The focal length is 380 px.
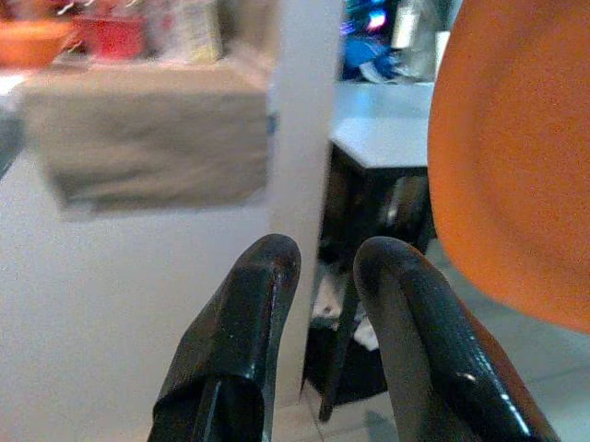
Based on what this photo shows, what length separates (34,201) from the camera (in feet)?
1.806

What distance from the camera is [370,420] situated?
940 mm

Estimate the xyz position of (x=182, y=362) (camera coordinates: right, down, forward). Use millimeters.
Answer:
(-19, 24, 62)

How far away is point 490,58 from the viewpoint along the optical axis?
0.873 feet

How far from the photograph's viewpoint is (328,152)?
0.647 m

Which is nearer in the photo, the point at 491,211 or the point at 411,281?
the point at 411,281

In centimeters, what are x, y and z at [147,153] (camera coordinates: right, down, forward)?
(-22.3, -9.8, 55.1)

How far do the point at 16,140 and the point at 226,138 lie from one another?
28.0cm

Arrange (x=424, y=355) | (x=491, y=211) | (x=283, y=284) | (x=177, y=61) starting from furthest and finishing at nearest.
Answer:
(x=177, y=61) > (x=491, y=211) > (x=283, y=284) > (x=424, y=355)

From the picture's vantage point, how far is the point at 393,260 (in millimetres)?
82

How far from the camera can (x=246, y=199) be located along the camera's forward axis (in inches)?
25.48

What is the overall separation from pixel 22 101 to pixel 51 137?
0.052 meters

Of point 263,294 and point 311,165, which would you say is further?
point 311,165

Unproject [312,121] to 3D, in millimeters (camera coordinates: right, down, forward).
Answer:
(23, -160, 607)

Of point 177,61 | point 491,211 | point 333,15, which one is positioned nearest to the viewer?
point 491,211

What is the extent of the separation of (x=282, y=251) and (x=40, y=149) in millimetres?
547

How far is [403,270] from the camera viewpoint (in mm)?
77

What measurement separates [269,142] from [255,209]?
126 millimetres

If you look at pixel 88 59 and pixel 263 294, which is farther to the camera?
pixel 88 59

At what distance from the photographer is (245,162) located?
606 millimetres

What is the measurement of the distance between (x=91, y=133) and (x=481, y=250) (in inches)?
19.89

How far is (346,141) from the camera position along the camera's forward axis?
644 millimetres
